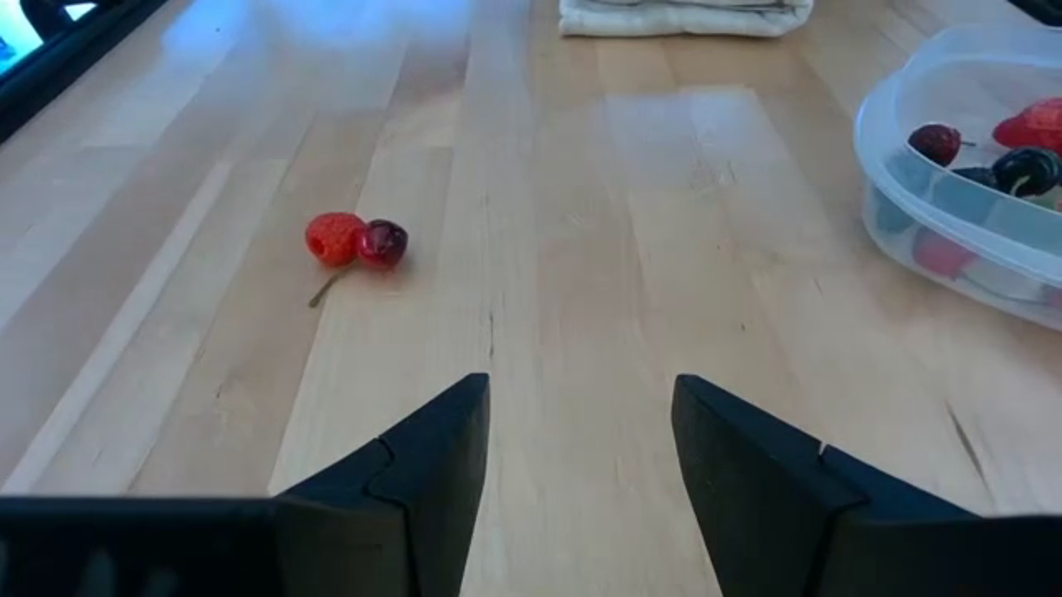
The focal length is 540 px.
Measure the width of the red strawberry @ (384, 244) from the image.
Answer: 1.9 cm.
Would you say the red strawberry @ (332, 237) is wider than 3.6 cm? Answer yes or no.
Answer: No.
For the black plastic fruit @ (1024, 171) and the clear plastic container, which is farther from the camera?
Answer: The black plastic fruit.
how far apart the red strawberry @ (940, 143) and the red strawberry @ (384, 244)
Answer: 27.1 cm.
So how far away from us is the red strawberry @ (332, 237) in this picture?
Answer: 23.8 cm.
